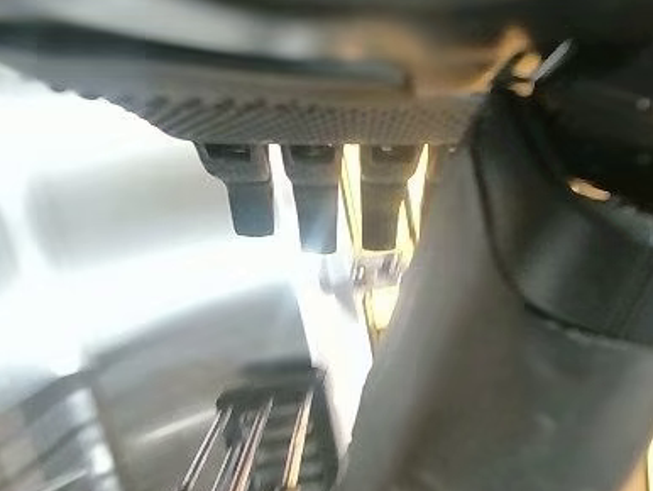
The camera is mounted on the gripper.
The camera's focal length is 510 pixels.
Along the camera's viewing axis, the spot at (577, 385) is 1.9 inches out.
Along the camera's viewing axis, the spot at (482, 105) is 2.4 inches out.
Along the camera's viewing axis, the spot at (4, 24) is 2.5 inches out.
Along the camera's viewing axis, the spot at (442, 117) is 2.8 inches out.
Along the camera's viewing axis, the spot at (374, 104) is 2.7 inches out.
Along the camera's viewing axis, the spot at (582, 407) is 2.0 inches out.
